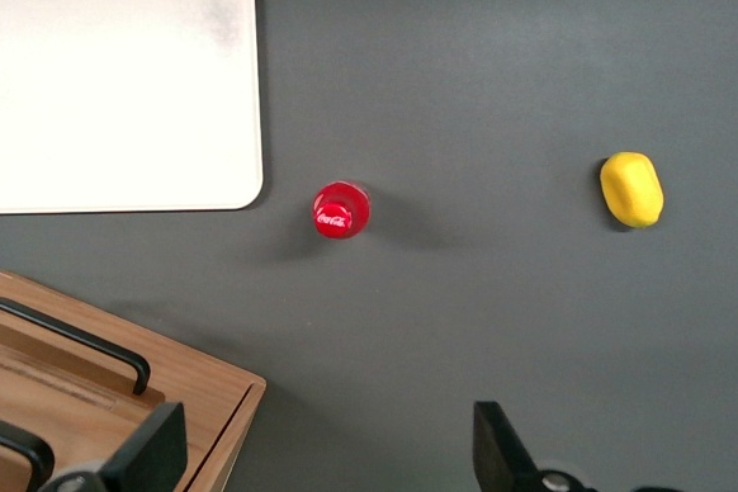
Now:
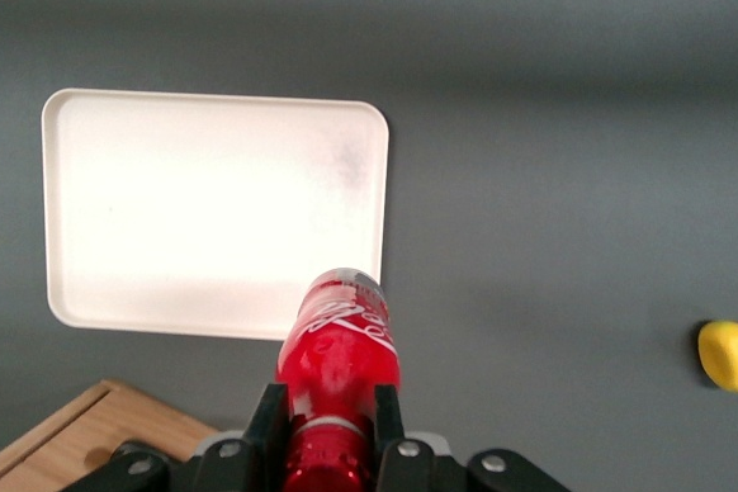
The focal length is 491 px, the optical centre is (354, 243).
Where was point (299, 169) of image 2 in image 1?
[170, 29]
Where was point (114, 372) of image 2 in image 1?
[6, 260]
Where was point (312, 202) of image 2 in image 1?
[186, 63]
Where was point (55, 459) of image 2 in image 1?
out of view
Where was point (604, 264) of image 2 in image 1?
[494, 105]
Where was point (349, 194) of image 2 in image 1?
[223, 52]
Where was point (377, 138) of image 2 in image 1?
out of view
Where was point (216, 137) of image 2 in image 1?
[82, 3]
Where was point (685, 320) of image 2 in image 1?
[586, 159]
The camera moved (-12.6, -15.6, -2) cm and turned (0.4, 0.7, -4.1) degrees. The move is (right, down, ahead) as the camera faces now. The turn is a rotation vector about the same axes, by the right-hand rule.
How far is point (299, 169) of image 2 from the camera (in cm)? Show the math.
In image 1: (170, 29)
Lens distortion: small
Without the rotation = (170, 29) rotated by (-0.4, -0.7, 4.1) degrees = (179, 19)
Disparity in y = 19 - 169 = -150 px
Pixels from centre = 19 - 243 = -224 px
Depth = (focal length * move down - pixels from centre * move ahead) / disparity = (491 * (-15.6) - (-224) * (-2)) / (-150) = (-7659.6 - 448) / (-150) = -8107.6 / (-150) = 54.1 cm
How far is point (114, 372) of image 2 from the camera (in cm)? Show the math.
In image 1: (6, 260)
Lens distortion: small
Without the rotation = (6, 260) rotated by (-0.4, -0.7, 4.1) degrees = (-4, 238)
Disparity in y = 238 - 372 = -134 px
Pixels from centre = 238 - 243 = -5 px
Depth = (focal length * move down - pixels from centre * move ahead) / disparity = (491 * (-15.6) - (-5) * (-2)) / (-134) = (-7659.6 - 10) / (-134) = -7669.6 / (-134) = 57.2 cm
